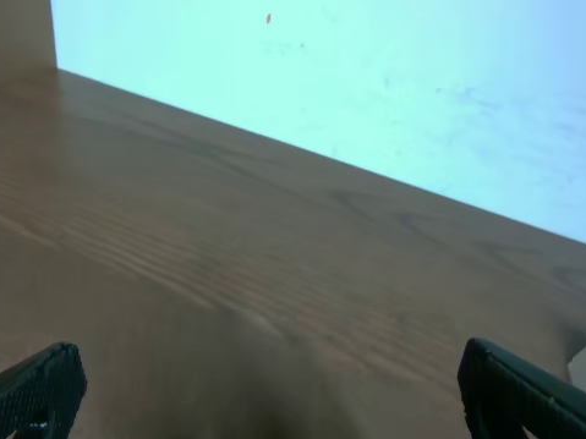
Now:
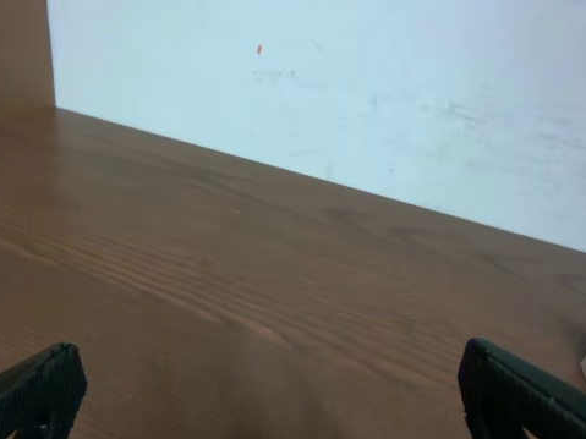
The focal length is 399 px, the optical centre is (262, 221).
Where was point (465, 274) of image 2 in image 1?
[464, 266]
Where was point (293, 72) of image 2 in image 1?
[303, 45]
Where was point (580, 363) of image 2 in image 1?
[568, 363]
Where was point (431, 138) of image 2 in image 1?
[442, 122]
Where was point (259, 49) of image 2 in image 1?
[269, 18]
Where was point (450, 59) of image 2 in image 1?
[470, 39]
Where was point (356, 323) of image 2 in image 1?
[351, 315]
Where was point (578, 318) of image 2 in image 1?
[571, 316]
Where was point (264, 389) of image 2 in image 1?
[257, 381]
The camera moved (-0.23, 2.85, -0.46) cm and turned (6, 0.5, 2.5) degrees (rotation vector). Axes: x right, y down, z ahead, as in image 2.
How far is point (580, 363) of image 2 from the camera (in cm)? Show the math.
Same point in image 1: (568, 363)
Lens distortion: small
With the camera's turn undone = (568, 363) rotated by (-6, -0.5, -2.5) degrees = (582, 397)
Shift in y = 397 − 363 = 34 px
Pixels from centre = 397 − 221 = 176 px
Depth = (focal length × move down − pixels from centre × move ahead) ÷ shift = (399 × 2.85 − 176 × (-0.46)) ÷ 34 = (1137.15 − (-80.96)) ÷ 34 = 1218.11 ÷ 34 = 35.8 cm
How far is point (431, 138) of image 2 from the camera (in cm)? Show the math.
Same point in image 1: (442, 122)
Lens distortion: small
With the camera's turn undone = (442, 122) rotated by (-6, -0.5, -2.5) degrees = (431, 158)
Shift in y = 158 − 138 = 20 px
Pixels from centre = 158 − 221 = -63 px
Depth = (focal length × move down − pixels from centre × move ahead) ÷ shift = (399 × 2.85 − (-63) × (-0.46)) ÷ 20 = (1137.15 − 28.98) ÷ 20 = 1108.17 ÷ 20 = 55.4 cm
